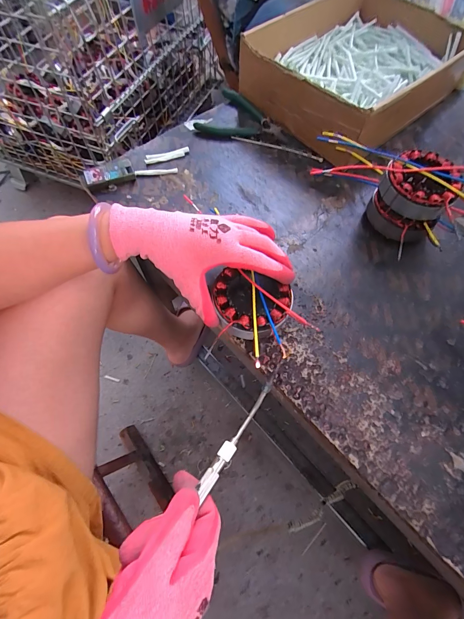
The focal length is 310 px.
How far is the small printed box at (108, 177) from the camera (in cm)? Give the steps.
Edge pixels: (82, 182), (132, 167)
True size ≈ 7.4 cm
Apparent size = √((132 - 82)² + (182 - 167)²) = 52 px
Distance from the camera = focal length × true size / apparent size = 310 × 7.4 / 52 = 44.1 cm
